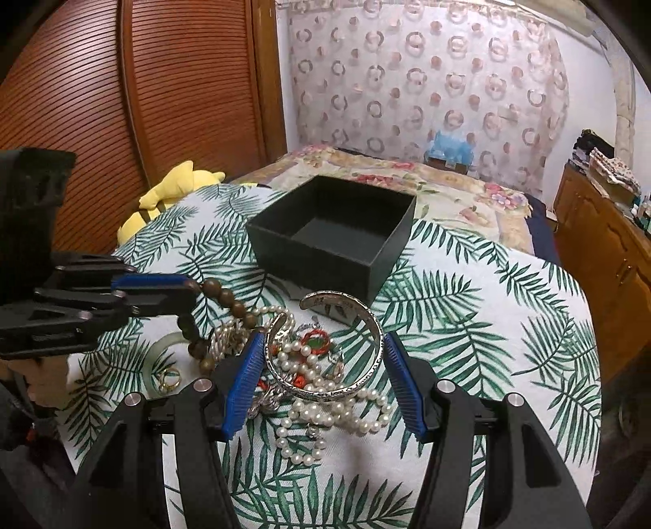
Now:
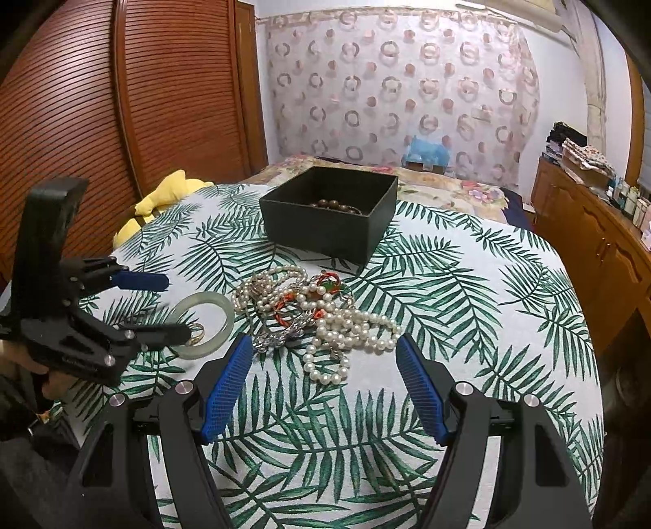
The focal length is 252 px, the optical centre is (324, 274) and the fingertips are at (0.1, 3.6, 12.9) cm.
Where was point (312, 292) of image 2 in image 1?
[295, 351]
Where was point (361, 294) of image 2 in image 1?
[354, 355]
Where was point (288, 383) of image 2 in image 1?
[259, 455]
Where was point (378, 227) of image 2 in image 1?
[385, 263]
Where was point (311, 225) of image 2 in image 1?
[304, 261]
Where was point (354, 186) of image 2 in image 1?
[365, 204]
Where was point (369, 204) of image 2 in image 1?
[376, 240]
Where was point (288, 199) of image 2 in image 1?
[280, 225]
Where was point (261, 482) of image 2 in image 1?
out of view
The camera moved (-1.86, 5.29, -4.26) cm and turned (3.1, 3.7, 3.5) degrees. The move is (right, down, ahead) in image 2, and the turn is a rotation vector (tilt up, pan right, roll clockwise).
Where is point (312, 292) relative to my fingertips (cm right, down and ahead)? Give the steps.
In image 1: (295, 351)
Lens distortion: small
With the camera's turn undone = (295, 351) rotated by (-3.1, -3.7, -3.5) degrees = (283, 369)
Shift in y = 369 - 292 = 77 px
Pixels from centre = 369 - 274 = 95 px
Depth = (focal length * move down - pixels from centre * move ahead) / shift = (252 * 5.29 - 95 * (-4.26)) / 77 = (1333.08 - (-404.7)) / 77 = 1737.78 / 77 = 22.6 cm
Right of the camera = (x - centre x) * depth / focal length = (312 - 324) * 22.6 / 252 = -1.1 cm
Down from the camera = (y - centre y) * depth / focal length = (292 - 274) * 22.6 / 252 = 1.6 cm
From the fingertips = (right, down, depth) - fingertips = (-1.1, 1.6, 22.6) - (0.1, 3.6, 12.9) = (-1.2, -2.0, 9.7) cm
Between the fingers? no
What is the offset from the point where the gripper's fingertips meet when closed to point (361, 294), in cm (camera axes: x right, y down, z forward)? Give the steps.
In image 1: (354, 355)
Lens distortion: small
With the camera's turn undone = (354, 355) rotated by (-3.1, -3.7, -3.5) degrees = (343, 368)
Shift in y = 368 - 294 = 74 px
Pixels from centre = 368 - 274 = 94 px
Depth = (focal length * move down - pixels from centre * move ahead) / shift = (252 * 5.29 - 94 * (-4.26)) / 74 = (1333.08 - (-400.44)) / 74 = 1733.52 / 74 = 23.4 cm
Right of the camera = (x - centre x) * depth / focal length = (361 - 324) * 23.4 / 252 = 3.4 cm
Down from the camera = (y - centre y) * depth / focal length = (294 - 274) * 23.4 / 252 = 1.9 cm
From the fingertips = (right, down, depth) - fingertips = (3.4, 1.9, 23.4) - (0.1, 3.6, 12.9) = (3.3, -1.7, 10.5) cm
Between the fingers? no
